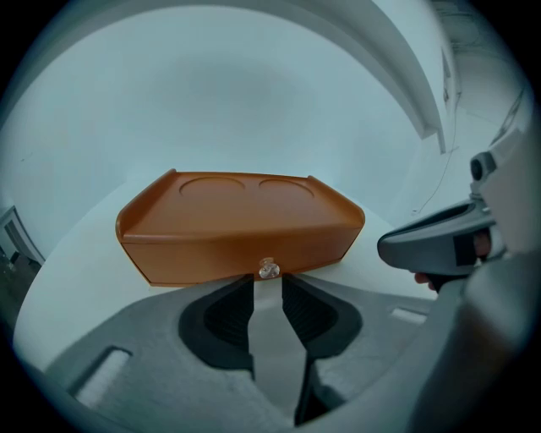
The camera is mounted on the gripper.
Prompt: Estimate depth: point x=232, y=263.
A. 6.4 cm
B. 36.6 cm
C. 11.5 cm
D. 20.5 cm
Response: C.

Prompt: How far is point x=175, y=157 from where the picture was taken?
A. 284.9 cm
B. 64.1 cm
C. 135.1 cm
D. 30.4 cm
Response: D.

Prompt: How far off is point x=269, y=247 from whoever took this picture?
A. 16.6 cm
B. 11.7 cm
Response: B.

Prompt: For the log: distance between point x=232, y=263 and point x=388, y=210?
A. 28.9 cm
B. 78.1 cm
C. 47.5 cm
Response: C.

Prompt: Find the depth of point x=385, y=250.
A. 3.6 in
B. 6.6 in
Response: A.

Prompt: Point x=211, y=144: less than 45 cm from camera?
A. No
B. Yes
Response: B.

